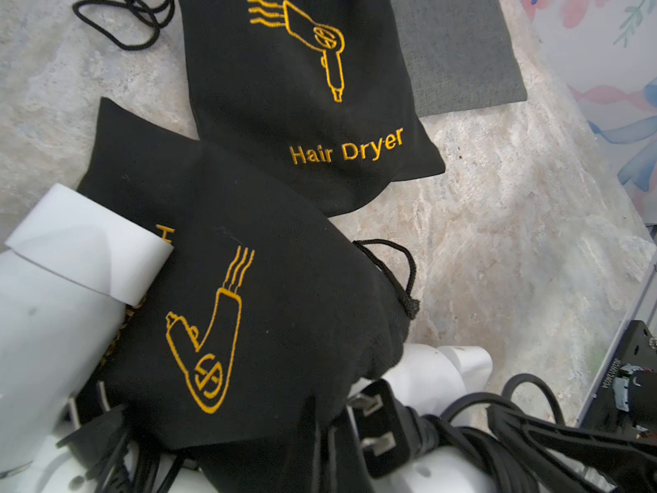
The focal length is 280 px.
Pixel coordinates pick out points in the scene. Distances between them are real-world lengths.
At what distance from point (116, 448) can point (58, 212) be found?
11.3cm

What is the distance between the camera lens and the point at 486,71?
0.332 meters

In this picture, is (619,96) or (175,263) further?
(619,96)

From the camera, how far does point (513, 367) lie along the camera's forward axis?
0.303 meters

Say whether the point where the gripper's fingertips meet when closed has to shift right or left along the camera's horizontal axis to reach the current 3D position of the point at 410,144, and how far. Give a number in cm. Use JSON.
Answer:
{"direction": "right", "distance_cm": 6.4}

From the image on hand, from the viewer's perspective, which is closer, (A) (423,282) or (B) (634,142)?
(A) (423,282)

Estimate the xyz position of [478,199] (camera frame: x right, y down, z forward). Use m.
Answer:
(0.173, -0.051, 0.323)

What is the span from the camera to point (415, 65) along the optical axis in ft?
0.955

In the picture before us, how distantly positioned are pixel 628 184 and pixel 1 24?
0.803m

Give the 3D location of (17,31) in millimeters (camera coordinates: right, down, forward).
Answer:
(-211, -137, 185)

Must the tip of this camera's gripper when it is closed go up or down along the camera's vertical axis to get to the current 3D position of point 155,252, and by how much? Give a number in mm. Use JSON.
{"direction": "up", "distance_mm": 49}

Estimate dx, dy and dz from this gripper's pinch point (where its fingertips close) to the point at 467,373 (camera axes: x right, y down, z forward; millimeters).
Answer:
(89, 23, 80)

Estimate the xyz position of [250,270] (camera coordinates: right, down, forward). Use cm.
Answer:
(-4.1, 1.2, 14.4)

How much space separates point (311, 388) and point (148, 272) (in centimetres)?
12.0

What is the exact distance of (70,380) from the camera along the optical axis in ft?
0.454

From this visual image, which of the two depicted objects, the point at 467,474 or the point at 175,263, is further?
the point at 175,263

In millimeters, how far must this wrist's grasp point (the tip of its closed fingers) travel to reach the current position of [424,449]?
54

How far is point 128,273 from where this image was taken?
15.1 cm

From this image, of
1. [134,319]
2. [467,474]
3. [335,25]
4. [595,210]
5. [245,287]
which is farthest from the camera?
[595,210]

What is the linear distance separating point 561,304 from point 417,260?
22.1 centimetres

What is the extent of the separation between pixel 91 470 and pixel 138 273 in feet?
0.292

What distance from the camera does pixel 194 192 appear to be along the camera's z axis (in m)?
0.183

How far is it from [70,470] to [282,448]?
109 millimetres

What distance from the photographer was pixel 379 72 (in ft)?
0.643

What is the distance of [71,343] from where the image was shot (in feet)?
0.447

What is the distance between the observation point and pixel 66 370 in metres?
0.136

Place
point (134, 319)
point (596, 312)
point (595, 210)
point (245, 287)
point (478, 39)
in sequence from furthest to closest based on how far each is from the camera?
point (595, 210) → point (596, 312) → point (478, 39) → point (134, 319) → point (245, 287)
